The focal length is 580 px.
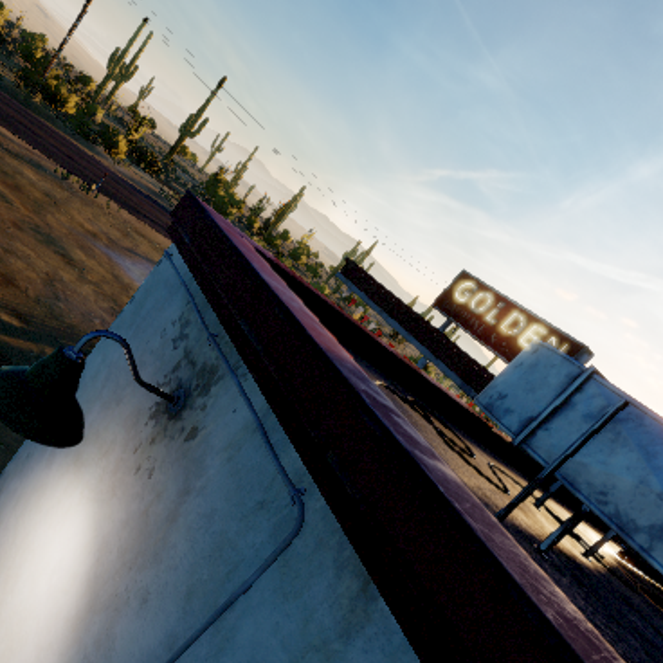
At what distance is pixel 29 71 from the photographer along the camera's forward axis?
108ft

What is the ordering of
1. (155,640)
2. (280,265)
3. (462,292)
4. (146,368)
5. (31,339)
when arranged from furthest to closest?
(462,292) > (31,339) > (280,265) > (146,368) > (155,640)

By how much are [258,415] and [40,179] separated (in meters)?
20.9

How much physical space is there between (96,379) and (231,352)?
4.16 feet

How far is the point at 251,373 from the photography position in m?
2.06

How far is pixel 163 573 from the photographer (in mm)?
1925

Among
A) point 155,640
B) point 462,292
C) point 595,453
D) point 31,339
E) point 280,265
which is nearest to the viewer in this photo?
point 155,640

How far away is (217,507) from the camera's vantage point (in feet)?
6.28

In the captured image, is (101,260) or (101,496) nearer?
(101,496)

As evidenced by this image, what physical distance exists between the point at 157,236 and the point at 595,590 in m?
24.7

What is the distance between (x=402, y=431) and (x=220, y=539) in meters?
0.71

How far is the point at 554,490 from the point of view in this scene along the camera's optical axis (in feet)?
13.0

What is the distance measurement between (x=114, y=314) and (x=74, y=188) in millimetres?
10388

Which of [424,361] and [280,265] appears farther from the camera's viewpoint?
[424,361]

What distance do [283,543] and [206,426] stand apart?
72 cm

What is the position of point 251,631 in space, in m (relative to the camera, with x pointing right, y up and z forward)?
(-0.23, -0.85, 1.55)

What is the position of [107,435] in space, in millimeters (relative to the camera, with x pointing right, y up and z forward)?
(-1131, -519, 2729)

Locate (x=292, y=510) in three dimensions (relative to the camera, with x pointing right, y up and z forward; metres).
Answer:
(-0.12, -0.54, 1.68)

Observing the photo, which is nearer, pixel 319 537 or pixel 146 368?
pixel 319 537

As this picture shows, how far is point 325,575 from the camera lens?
58.8 inches

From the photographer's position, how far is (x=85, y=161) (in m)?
28.2

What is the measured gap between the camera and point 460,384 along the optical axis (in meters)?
15.5

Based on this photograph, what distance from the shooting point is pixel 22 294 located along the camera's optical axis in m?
11.3
